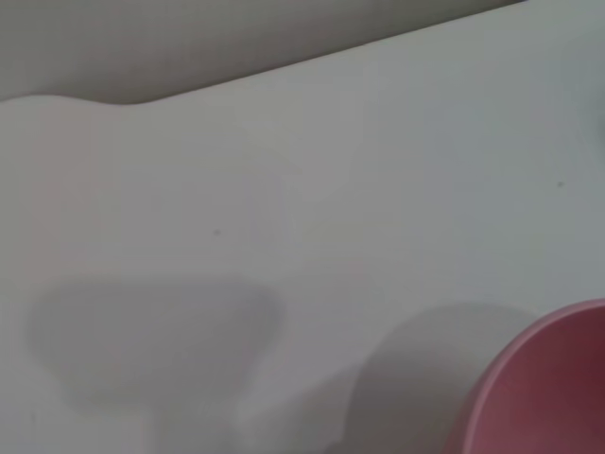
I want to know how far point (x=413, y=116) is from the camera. Close to 33.9 cm.
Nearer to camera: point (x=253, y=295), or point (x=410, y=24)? That would be point (x=253, y=295).
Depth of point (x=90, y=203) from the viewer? Roughly 27.5 cm from the viewpoint.
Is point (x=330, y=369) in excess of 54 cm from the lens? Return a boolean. False
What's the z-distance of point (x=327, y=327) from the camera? Maybe 26.3 cm.
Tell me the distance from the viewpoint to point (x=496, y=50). 38.0 cm from the camera.
